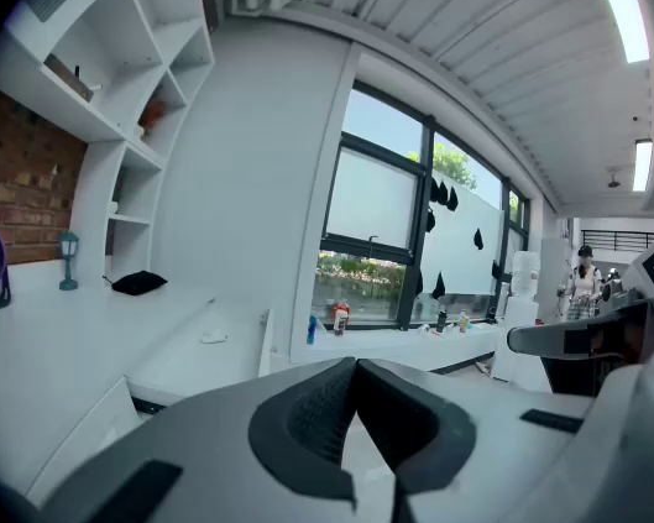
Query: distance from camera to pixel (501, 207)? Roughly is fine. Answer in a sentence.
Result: That's 2.0 m.
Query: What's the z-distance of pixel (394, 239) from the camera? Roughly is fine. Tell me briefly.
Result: About 1.5 m from the camera.
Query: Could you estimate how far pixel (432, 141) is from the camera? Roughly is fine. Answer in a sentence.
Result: The camera is 1.5 m from pixel (432, 141).
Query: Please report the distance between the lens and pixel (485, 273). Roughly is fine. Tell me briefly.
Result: About 1.9 m from the camera.
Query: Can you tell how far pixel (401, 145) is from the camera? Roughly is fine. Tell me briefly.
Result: 1.5 m or so.
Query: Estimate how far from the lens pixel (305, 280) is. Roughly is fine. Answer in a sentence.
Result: That's 1.0 m.
